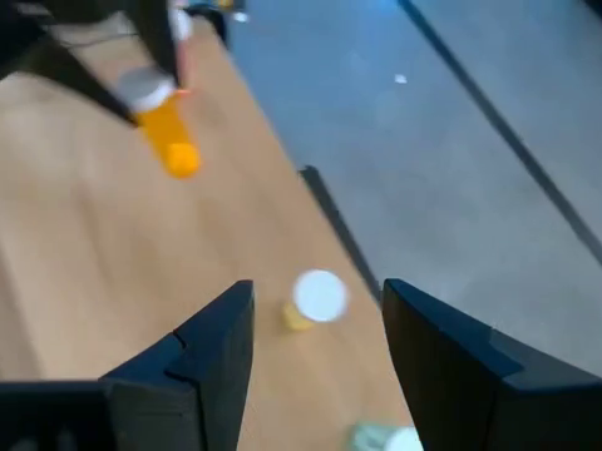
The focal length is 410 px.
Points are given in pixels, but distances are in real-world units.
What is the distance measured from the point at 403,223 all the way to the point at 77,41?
50.71 inches

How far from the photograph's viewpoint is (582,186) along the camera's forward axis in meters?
1.700

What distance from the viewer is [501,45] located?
1928 mm

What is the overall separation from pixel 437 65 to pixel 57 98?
1.806 meters

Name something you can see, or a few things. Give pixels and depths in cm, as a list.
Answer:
- yellow bottle (314, 301): 20.2 cm

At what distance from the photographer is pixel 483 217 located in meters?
1.545

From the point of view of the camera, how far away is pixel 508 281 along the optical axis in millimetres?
1463

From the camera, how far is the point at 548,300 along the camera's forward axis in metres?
1.467

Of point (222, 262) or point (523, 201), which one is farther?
point (523, 201)

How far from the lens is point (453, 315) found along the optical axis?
0.084m

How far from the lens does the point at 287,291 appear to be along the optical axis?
0.869 feet

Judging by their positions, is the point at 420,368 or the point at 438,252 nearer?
the point at 420,368

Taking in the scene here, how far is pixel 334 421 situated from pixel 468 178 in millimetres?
1524

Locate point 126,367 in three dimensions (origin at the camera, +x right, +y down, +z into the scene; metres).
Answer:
(-0.027, 0.022, 0.061)

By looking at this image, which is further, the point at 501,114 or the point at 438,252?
the point at 501,114

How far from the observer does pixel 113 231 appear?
0.840ft

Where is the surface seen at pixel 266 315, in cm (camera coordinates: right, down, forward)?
(-2.2, 5.7, 25.7)

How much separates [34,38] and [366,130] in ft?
4.977
